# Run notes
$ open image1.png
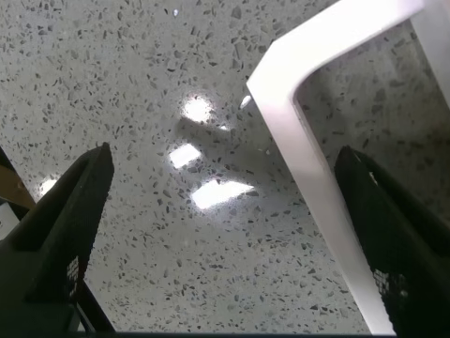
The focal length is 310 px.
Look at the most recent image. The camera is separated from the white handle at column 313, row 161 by 10.9 cm.
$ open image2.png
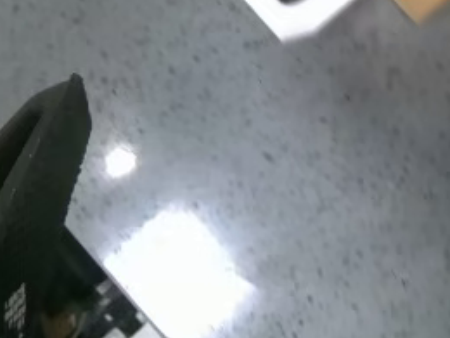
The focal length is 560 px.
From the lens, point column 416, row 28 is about 28.0 cm away.
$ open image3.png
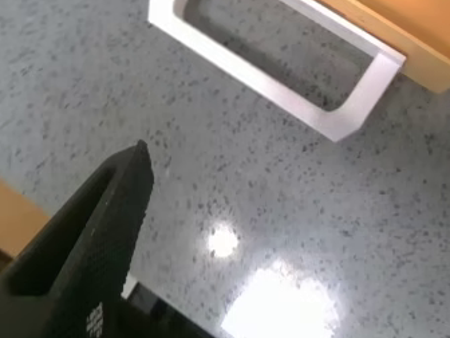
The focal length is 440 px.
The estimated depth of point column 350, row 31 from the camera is 22.6 cm.
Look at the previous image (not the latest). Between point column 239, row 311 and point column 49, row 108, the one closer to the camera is point column 49, row 108.
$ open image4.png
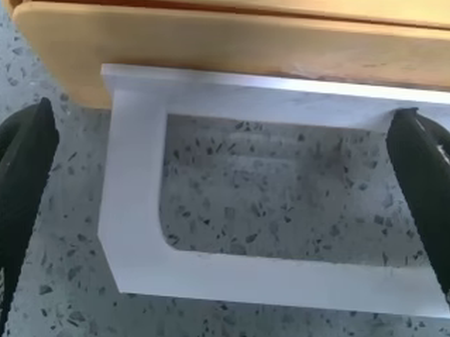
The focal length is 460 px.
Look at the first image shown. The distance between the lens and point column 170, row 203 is 16.9 cm.
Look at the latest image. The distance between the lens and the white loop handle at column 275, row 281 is 11.9 cm.
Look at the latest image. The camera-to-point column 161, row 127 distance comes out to 12.2 cm.
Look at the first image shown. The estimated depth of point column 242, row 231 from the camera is 16.3 cm.
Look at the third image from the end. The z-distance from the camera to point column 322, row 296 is 29.7 cm.
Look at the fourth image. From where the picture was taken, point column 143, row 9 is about 9.1 cm away.
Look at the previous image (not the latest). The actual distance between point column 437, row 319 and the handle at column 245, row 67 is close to 19.2 cm.
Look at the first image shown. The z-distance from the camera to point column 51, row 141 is 17.8 cm.
